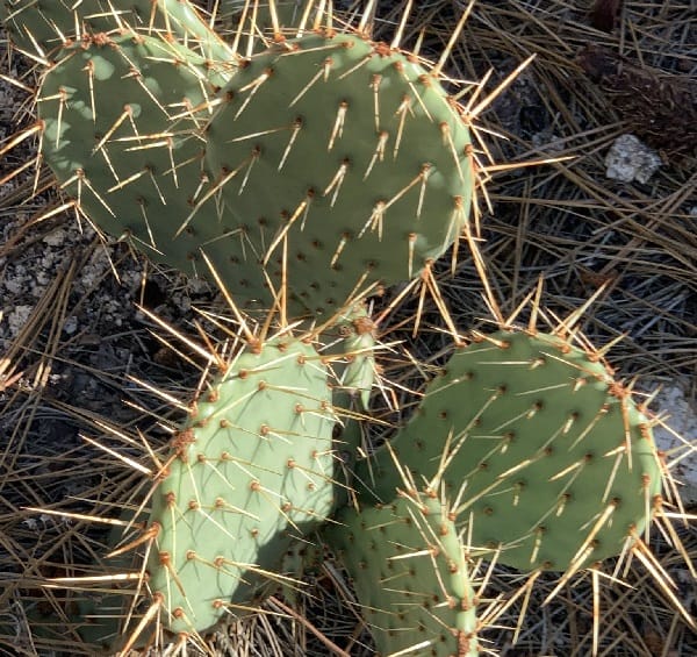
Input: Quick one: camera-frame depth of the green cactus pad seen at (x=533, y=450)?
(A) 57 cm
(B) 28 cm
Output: A
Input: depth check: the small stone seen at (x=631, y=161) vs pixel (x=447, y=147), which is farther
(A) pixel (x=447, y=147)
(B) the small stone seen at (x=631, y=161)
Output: B
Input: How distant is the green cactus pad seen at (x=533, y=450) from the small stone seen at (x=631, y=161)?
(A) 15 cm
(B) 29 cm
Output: B
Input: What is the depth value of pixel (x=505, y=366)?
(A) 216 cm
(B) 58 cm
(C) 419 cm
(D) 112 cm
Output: B
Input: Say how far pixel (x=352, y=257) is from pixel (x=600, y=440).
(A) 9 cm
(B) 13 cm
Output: B
